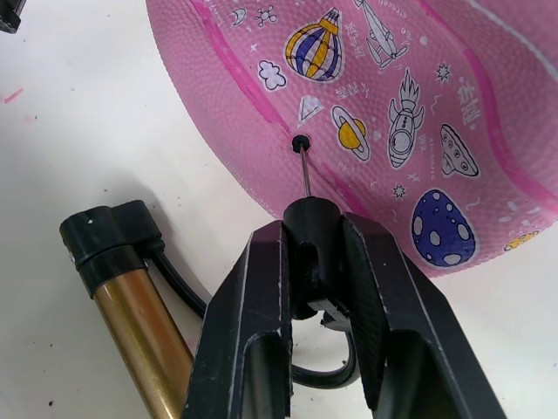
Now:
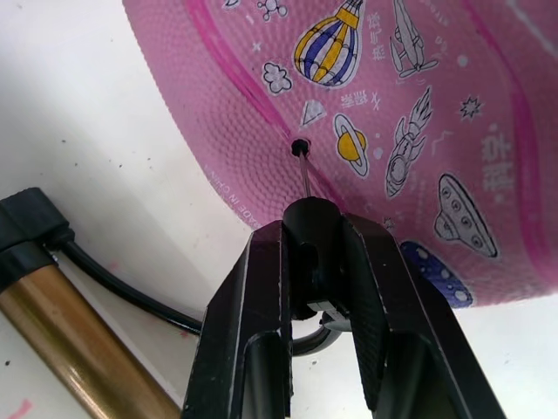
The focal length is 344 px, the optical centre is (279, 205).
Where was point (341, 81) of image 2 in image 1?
[332, 76]
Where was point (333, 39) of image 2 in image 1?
[319, 41]
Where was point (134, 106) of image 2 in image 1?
[165, 148]
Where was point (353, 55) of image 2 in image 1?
[338, 55]
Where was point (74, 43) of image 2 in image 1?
[115, 105]
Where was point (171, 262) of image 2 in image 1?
[203, 281]
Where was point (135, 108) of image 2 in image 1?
[166, 150]
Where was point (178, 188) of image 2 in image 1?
[205, 213]
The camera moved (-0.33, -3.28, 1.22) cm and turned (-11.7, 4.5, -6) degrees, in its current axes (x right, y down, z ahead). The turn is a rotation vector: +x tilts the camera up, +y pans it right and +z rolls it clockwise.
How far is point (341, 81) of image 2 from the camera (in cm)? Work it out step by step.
Match in image 1: (332, 76)
Lens distortion: small
Corrected for the turn = (332, 76) rotated by (11.7, -4.5, 6) degrees = (327, -4)
Shift in y = -4 - 81 = -85 px
Pixels from centre = -4 - 205 = -209 px
Depth = (focal length * move down - pixels from centre * move ahead) / shift = (344 * (-3.28) - (-209) * 1.22) / (-85) = (-1128.32 - (-254.98)) / (-85) = -873.34 / (-85) = 10.3 cm
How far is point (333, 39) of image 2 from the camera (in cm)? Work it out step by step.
Match in image 1: (319, 41)
Lens distortion: small
Corrected for the turn = (319, 41) rotated by (11.7, -4.5, 6) degrees = (318, -49)
Shift in y = -49 - 39 = -88 px
Pixels from centre = -49 - 205 = -254 px
Depth = (focal length * move down - pixels from centre * move ahead) / shift = (344 * (-3.28) - (-254) * 1.22) / (-88) = (-1128.32 - (-309.88)) / (-88) = -818.44 / (-88) = 9.3 cm
